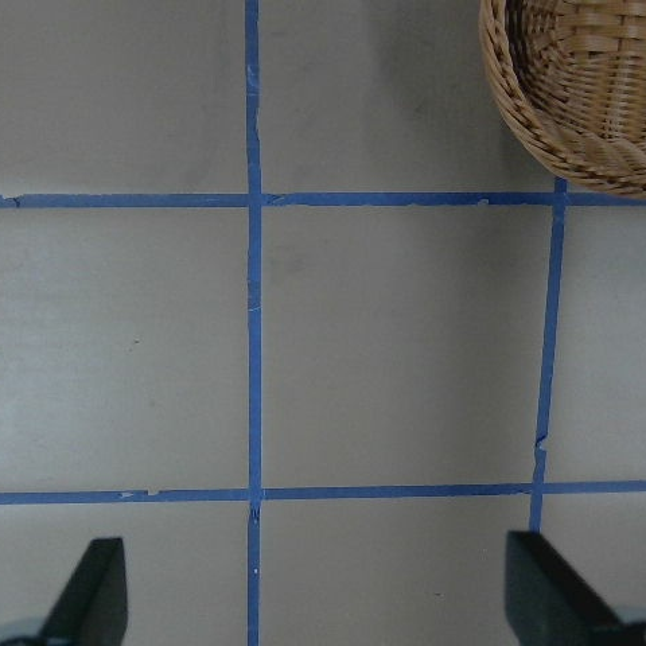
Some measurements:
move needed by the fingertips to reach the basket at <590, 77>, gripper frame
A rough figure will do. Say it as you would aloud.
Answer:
Right by nine inches; up by eight inches; forward by thirteen inches
